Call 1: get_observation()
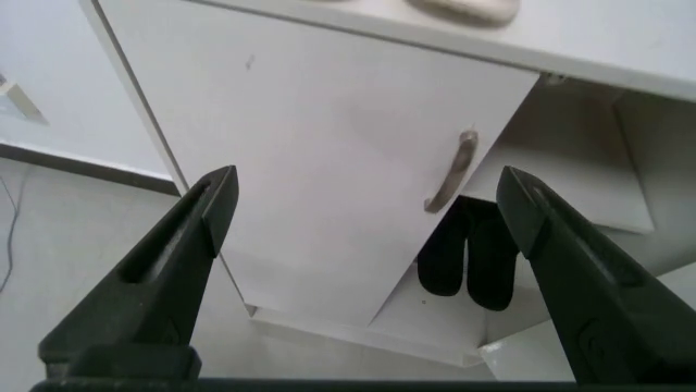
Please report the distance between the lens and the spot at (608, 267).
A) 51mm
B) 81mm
B
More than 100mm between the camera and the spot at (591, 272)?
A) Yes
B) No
B
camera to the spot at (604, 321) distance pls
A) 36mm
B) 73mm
B
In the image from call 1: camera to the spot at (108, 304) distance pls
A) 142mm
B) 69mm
B
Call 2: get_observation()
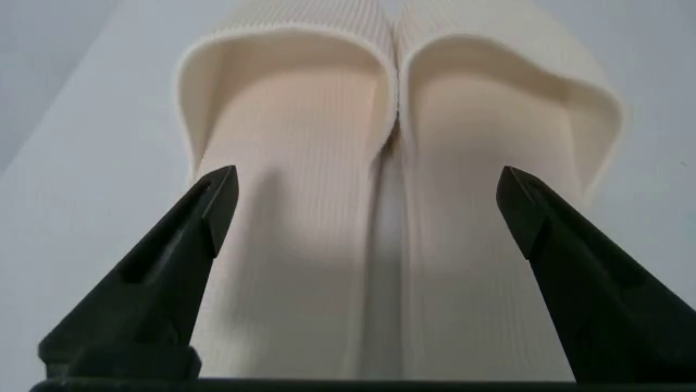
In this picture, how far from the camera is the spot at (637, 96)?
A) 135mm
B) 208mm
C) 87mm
B
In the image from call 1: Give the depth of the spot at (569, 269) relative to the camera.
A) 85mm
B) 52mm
A
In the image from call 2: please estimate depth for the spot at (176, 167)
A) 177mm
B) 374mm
A
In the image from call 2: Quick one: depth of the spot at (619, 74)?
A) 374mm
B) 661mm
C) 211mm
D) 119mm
C
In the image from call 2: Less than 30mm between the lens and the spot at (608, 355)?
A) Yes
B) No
B
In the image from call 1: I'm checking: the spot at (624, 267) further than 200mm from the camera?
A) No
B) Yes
A
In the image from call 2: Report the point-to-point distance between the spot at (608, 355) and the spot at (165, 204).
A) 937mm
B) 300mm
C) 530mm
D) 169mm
D
